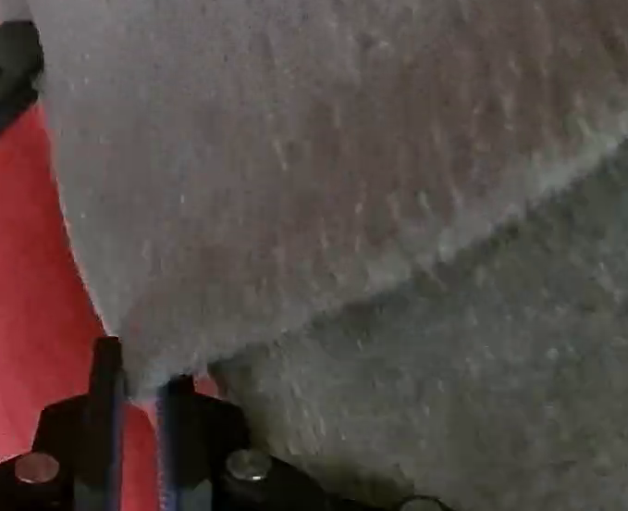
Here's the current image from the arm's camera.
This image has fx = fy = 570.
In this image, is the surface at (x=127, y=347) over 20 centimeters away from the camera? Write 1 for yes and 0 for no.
0
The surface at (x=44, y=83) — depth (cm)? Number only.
12.0
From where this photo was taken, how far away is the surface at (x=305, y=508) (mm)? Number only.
74
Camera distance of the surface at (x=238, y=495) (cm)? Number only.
7.6
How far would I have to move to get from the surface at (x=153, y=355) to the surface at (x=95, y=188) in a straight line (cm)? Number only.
3.5
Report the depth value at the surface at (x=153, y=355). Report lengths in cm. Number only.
9.6
